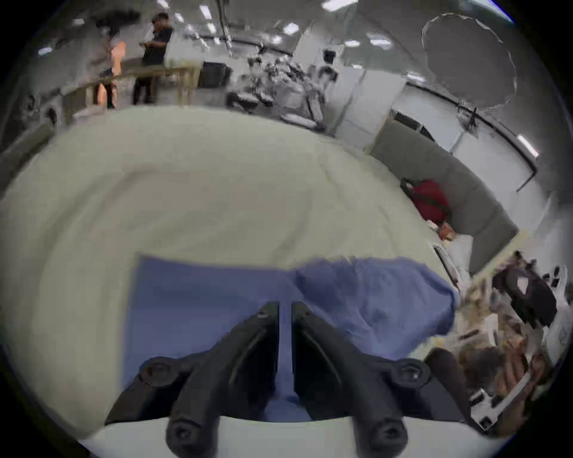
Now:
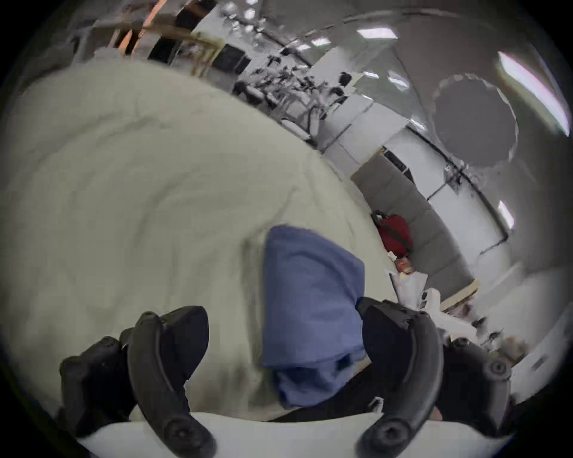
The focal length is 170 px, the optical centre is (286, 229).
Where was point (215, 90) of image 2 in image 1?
[207, 110]
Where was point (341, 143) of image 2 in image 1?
[349, 119]
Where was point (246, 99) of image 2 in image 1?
[241, 107]
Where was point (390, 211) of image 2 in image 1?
[418, 177]
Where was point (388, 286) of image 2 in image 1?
[435, 261]
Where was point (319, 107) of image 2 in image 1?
[315, 91]
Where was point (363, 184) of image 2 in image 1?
[384, 155]
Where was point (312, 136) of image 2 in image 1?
[318, 121]
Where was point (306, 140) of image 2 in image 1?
[313, 128]
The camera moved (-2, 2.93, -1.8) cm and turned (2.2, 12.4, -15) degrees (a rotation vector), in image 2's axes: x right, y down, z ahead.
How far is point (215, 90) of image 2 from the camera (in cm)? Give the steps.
Same point in image 1: (207, 110)
Lens distortion: too large to triangulate
Estimated depth ≈ 60.7 cm
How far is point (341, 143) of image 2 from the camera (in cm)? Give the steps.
Same point in image 1: (349, 119)
Lens distortion: too large to triangulate
Estimated depth ≈ 296.9 cm
